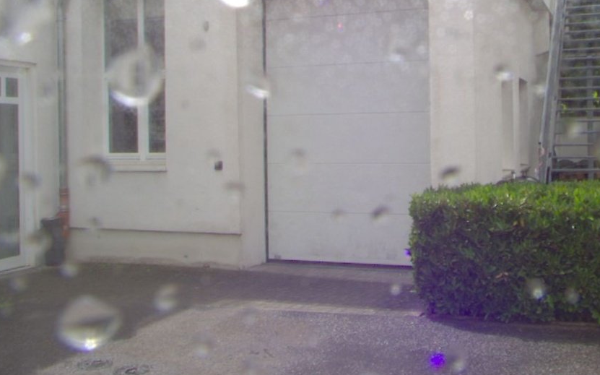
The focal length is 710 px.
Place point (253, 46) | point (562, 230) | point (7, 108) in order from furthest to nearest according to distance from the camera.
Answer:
point (7, 108)
point (253, 46)
point (562, 230)

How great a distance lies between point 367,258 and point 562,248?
382cm

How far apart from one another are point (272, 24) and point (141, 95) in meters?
3.32

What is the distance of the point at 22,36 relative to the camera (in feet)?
30.9

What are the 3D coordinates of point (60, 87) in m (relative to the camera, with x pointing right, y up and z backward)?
(-3.24, 1.33, -9.93)

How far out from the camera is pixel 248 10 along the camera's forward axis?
904 cm

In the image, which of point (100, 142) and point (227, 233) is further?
point (100, 142)

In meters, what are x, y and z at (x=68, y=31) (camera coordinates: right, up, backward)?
(-3.13, 2.05, -9.88)

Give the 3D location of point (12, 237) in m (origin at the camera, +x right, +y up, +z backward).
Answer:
(-3.77, -0.61, -9.88)

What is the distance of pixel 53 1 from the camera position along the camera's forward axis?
9902mm

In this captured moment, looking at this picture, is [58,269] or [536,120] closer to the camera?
[58,269]

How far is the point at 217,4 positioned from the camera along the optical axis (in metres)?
8.88

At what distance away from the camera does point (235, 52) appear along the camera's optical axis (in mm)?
8824

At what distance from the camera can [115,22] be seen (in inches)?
407

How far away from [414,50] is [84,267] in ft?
16.4

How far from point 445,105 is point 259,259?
10.6ft

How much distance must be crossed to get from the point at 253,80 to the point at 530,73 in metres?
5.35

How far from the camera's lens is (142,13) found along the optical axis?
32.2 ft

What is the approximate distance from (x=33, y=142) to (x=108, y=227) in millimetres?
1446

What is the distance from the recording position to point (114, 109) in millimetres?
10317

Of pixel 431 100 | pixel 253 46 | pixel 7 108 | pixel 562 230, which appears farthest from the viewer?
pixel 7 108

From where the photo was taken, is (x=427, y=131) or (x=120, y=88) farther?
(x=120, y=88)

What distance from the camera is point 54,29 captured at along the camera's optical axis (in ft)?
32.5
